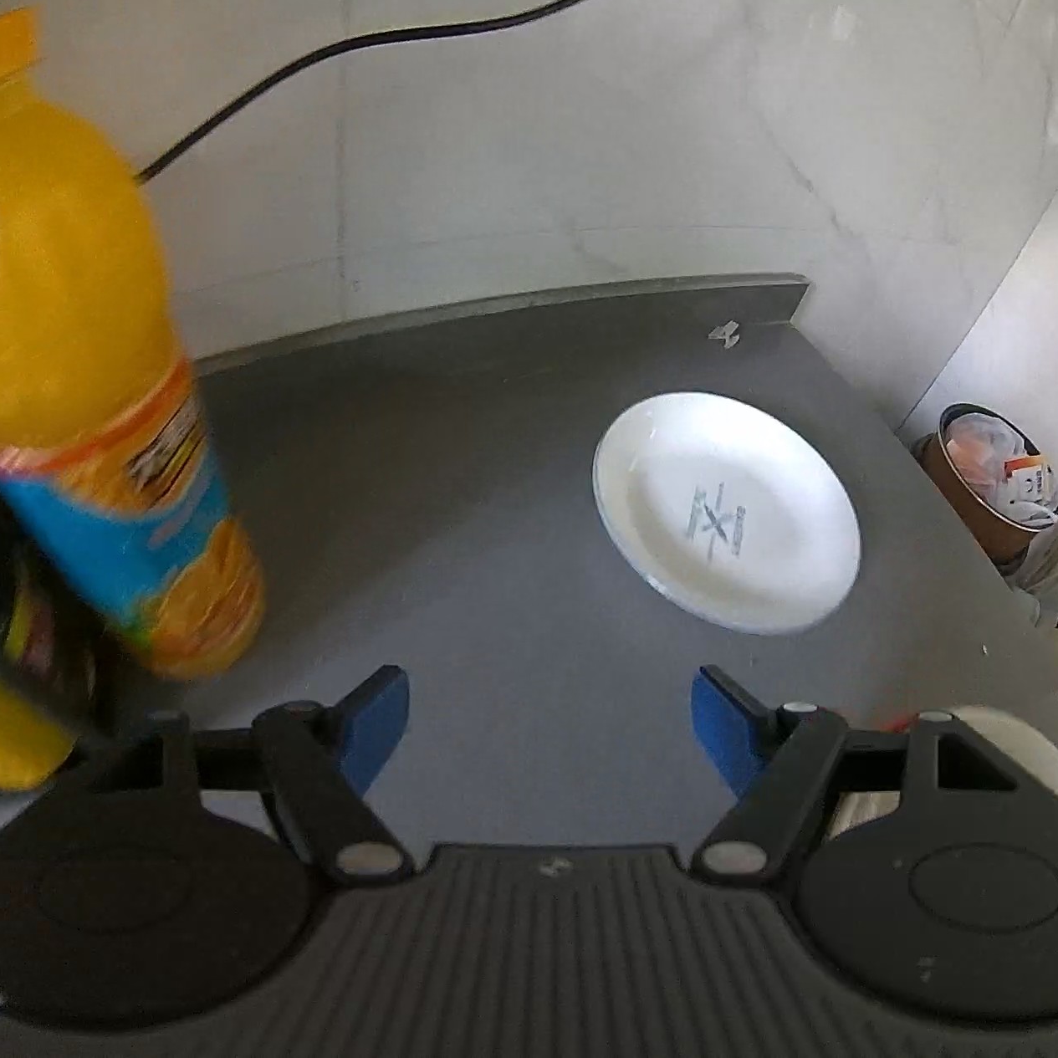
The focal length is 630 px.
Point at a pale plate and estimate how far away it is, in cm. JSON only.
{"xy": [718, 504], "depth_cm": 38.8}
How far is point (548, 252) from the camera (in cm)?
39.1
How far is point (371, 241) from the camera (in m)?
0.322
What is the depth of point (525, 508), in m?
0.367
